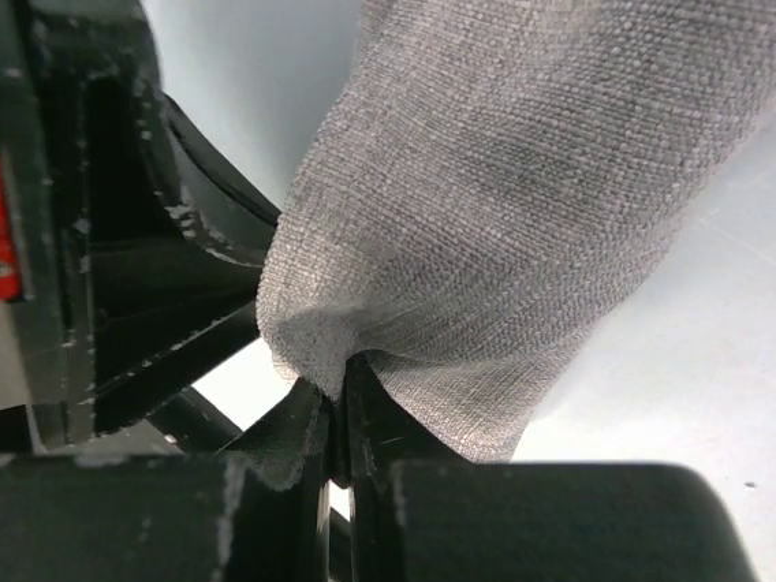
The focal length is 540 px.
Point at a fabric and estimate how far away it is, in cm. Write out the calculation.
Pixel: (517, 145)
Edges: (333, 109), (674, 232)
Apparent span = √((674 − 333)² + (232 − 109)²) = 363 px
Actual span ≈ 7.3 cm
Depth = focal length × actual span ÷ apparent span = 540 × 7.3 ÷ 363 = 10.9 cm
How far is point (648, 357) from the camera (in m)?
0.15
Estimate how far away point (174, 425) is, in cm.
25.8
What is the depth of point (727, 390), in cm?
14.2
